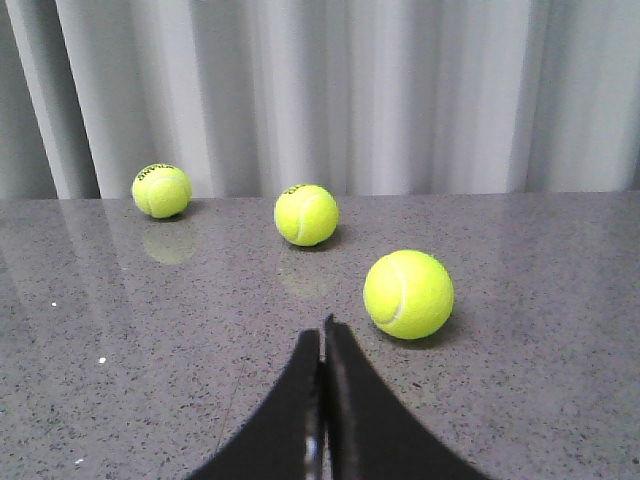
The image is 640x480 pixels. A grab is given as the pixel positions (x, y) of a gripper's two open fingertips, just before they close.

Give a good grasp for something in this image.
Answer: [[351, 294], [466, 301]]

